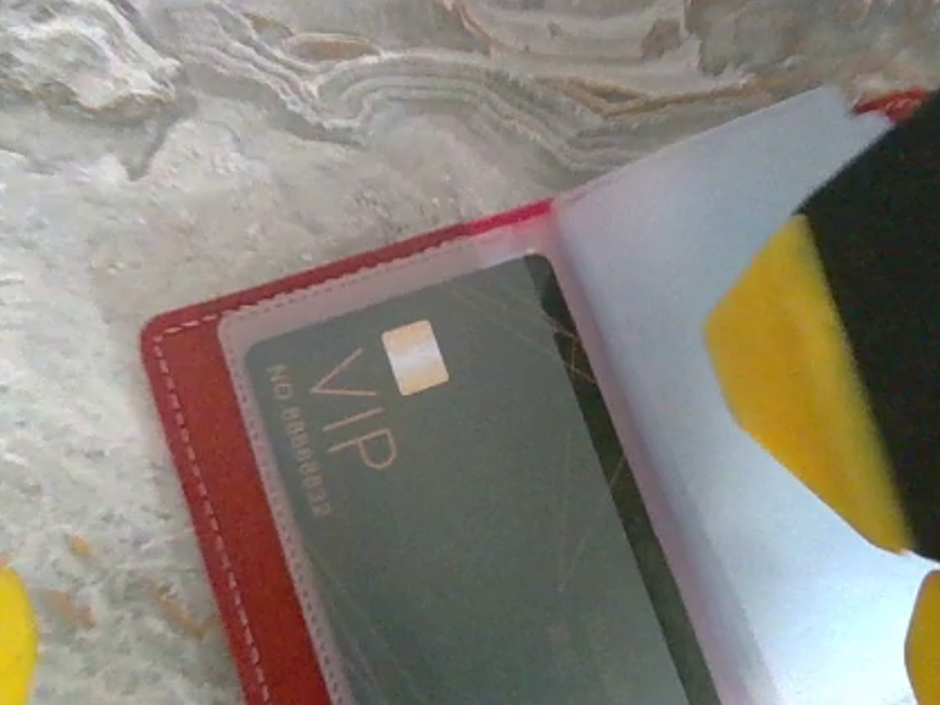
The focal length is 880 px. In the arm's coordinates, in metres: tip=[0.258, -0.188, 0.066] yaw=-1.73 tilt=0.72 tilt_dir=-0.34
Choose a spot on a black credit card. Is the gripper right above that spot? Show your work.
Black credit card: pixel (499, 600)
Going straight down, the gripper lands at: (421, 588)
Offset right in the picture ≈ 0.011 m
Offset up in the picture ≈ -0.001 m
Picture right, in the arm's axes = (cos(yaw), sin(yaw)) = (cos(-1.73), sin(-1.73)) = (-0.159, -0.987)
Picture up, in the arm's axes = (-sin(yaw), cos(yaw)) = (0.987, -0.159)
Move = offset right * picture right + offset up * picture up = 0.011 * (-0.159, -0.987) + (-0.001) * (0.987, -0.159) = (-0.003, -0.011) m
Goal = tip + move = (0.258, -0.188) + (-0.003, -0.011) = (0.255, -0.199) m
Distance to move = sqrt((-0.003)^2 + (-0.011)^2) = 0.011 m
Lined up (within 0.02 m)? 0.011 < 0.02, so yes
